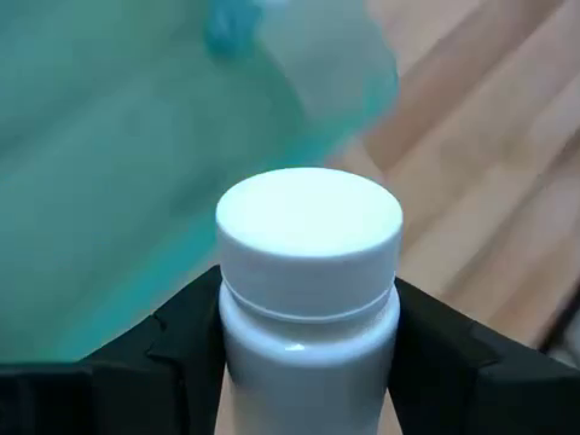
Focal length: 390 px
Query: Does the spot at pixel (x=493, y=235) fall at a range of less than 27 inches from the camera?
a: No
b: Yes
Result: b: Yes
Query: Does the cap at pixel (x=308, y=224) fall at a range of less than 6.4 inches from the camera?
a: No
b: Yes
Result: b: Yes
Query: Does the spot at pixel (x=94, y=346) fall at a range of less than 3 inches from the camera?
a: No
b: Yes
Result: a: No
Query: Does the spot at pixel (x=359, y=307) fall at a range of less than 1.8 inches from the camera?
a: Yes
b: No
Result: b: No
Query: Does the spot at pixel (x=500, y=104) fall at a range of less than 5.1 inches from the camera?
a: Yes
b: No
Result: b: No
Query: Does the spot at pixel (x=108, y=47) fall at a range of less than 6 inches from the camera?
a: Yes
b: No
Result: b: No
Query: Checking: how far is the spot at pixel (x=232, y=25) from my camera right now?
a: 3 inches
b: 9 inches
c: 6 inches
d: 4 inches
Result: b: 9 inches
